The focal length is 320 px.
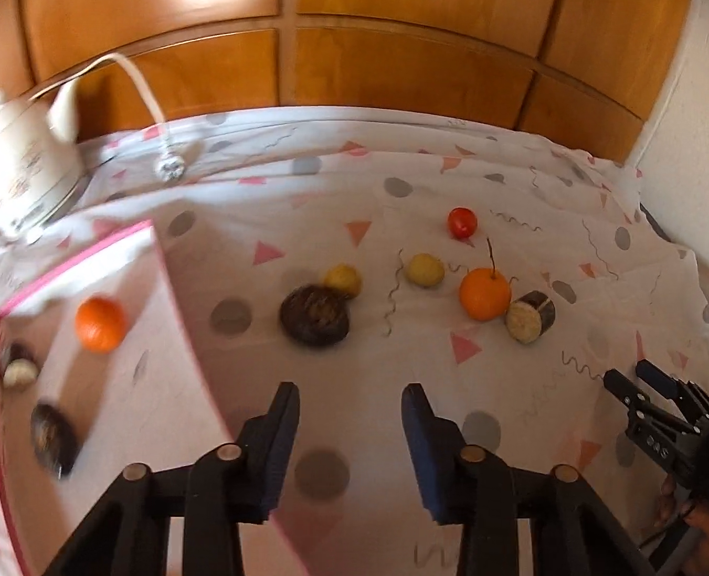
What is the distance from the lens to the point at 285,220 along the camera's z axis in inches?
10.95

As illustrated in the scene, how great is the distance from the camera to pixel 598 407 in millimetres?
196

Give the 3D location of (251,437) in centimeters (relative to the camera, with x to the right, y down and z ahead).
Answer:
(-2.9, 4.2, 8.1)

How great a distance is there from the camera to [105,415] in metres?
0.15

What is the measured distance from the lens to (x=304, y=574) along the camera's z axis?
11.5 cm

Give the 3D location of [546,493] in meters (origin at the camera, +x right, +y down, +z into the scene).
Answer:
(0.050, 0.052, 0.060)

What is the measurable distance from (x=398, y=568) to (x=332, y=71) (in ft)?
1.65

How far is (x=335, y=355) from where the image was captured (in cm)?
20.4

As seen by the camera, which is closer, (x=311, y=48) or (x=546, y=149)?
(x=311, y=48)

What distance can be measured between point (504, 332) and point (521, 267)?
0.09m

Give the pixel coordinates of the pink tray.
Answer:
(183, 319)

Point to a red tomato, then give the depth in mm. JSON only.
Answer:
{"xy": [462, 221], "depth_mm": 288}

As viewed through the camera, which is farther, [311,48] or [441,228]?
[311,48]

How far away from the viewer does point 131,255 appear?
22.3 cm

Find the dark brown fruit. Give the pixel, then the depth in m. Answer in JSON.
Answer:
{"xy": [314, 315], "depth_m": 0.196}

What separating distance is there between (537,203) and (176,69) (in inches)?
19.60

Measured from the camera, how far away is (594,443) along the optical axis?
0.17m

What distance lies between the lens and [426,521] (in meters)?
0.14

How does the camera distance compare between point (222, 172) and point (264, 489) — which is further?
point (222, 172)

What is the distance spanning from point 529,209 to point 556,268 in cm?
9.3
